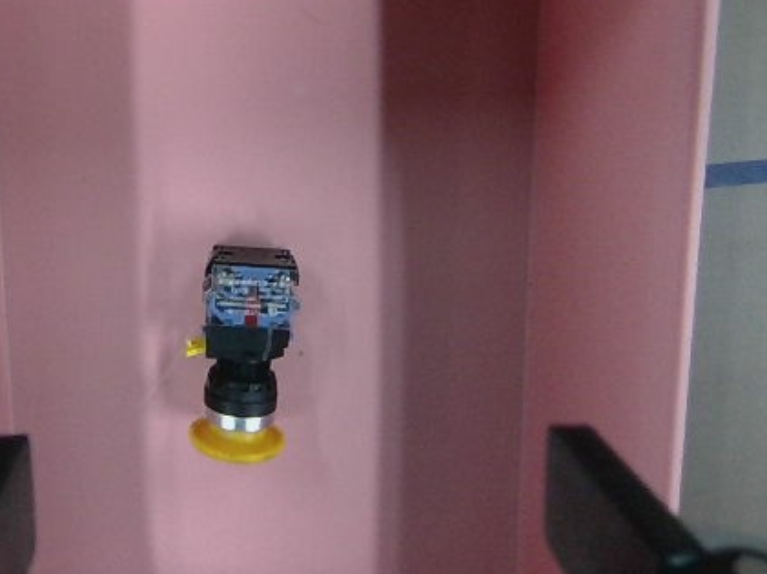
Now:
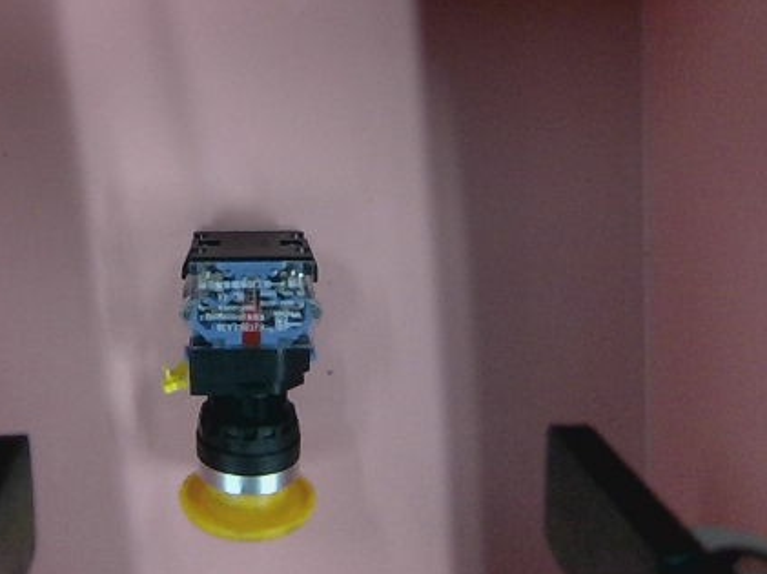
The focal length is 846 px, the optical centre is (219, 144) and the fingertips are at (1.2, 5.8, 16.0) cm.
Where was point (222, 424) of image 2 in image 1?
[224, 380]
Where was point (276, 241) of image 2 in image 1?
[271, 255]
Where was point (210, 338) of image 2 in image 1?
[222, 318]
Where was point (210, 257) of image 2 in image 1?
[226, 262]
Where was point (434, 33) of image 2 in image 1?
[392, 117]
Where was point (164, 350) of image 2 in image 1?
[185, 328]
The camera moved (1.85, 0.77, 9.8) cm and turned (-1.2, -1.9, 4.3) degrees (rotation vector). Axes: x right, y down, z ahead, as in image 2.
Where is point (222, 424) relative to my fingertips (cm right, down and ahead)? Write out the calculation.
Same point in image 1: (224, 380)
Lens distortion: small
With the camera's turn undone = (224, 380) rotated by (1.2, 1.9, -4.3) degrees = (269, 359)
Disparity in y = 359 − 424 = -65 px
Pixels from centre = 359 − 144 = 215 px
Depth = (focal length × move down − pixels from centre × move ahead) ÷ disparity = (846 × 0.77 − 215 × 9.8) ÷ (-65) = (651.42 − 2107) ÷ (-65) = -1455.58 ÷ (-65) = 22.4 cm
Right of the camera = (x − centre x) × depth ÷ focal length = (222 − 219) × 22.4 ÷ 846 = 0.1 cm
Down from the camera = (y − centre y) × depth ÷ focal length = (424 − 144) × 22.4 ÷ 846 = 7.4 cm
From the fingertips = (right, down, depth) − fingertips = (0.1, 7.4, 22.4) − (1.2, 5.8, 16.0) = (-1.1, 1.6, 6.4) cm
Between the fingers? no
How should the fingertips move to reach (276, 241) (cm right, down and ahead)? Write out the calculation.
Same point in image 1: (271, 255)
Lens distortion: small
With the camera's turn undone = (271, 255) rotated by (1.2, 1.9, -4.3) degrees = (307, 232)
Disparity in x = 307 − 276 = 31 px
Pixels from centre = 307 − 219 = 88 px
Depth = (focal length × move right − pixels from centre × move ahead) ÷ disparity = (846 × 1.85 − 88 × 9.8) ÷ 31 = (1565.1 − 862.4) ÷ 31 = 702.7 ÷ 31 = 22.7 cm
Right of the camera = (x − centre x) × depth ÷ focal length = (276 − 219) × 22.7 ÷ 846 = 1.5 cm
Down from the camera = (y − centre y) × depth ÷ focal length = (241 − 144) × 22.7 ÷ 846 = 2.6 cm
From the fingertips = (right, down, depth) − fingertips = (1.5, 2.6, 22.7) − (1.2, 5.8, 16.0) = (0.3, -3.2, 6.7) cm
Between the fingers? no
